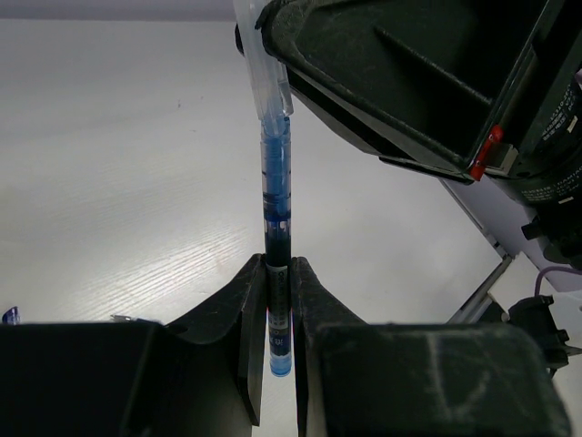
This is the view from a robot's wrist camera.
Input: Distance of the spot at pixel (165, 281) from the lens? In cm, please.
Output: roughly 40.6 centimetres
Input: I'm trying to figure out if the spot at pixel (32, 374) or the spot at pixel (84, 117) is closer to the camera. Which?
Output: the spot at pixel (32, 374)
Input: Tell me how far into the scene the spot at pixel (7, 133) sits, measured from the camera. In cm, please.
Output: roughly 41.2 centimetres
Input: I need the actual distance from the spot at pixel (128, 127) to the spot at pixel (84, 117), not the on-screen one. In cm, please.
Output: roughly 5.5 centimetres
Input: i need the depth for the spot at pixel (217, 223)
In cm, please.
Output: roughly 47.4 centimetres
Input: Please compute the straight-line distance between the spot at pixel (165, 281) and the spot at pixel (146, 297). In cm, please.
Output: roughly 2.7 centimetres
